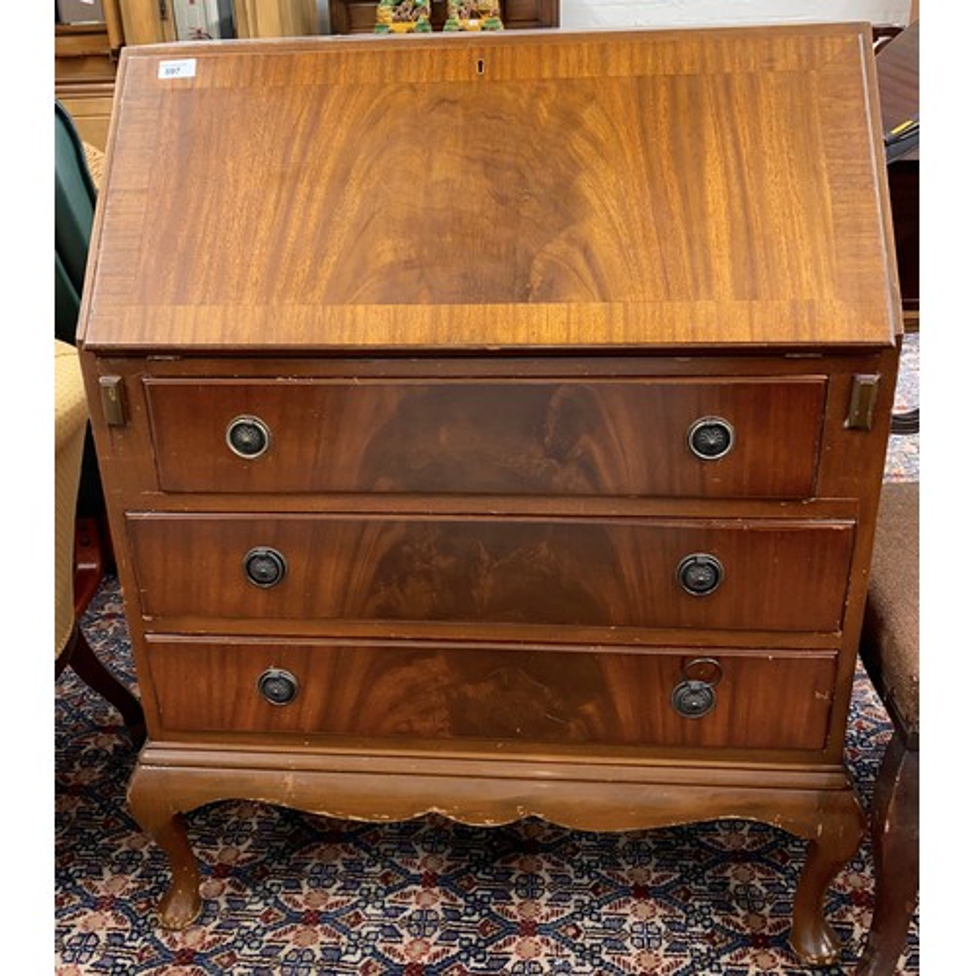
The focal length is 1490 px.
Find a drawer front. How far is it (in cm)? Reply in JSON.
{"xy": [492, 572], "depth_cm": 147.8}
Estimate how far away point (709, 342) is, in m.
1.35
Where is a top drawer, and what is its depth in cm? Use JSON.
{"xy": [492, 436], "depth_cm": 141.7}
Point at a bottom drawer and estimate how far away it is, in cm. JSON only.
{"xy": [494, 691], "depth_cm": 154.0}
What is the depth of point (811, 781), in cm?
153.0
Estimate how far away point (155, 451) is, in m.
1.45
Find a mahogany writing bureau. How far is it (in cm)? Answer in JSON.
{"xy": [494, 424], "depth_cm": 141.2}
